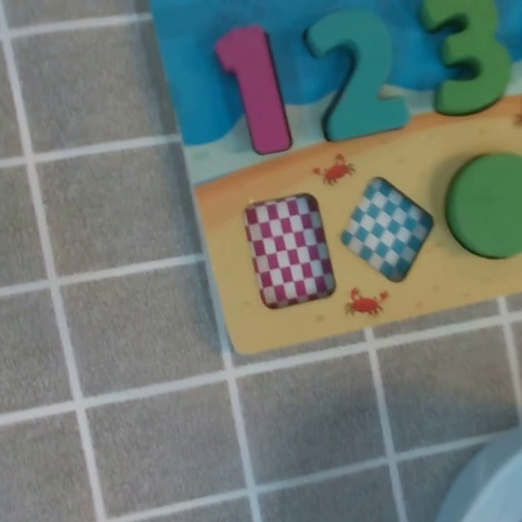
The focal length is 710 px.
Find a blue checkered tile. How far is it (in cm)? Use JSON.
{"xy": [387, 230], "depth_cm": 24.0}
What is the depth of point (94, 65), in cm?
22.5
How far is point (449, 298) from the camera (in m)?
0.242
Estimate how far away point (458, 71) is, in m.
0.242
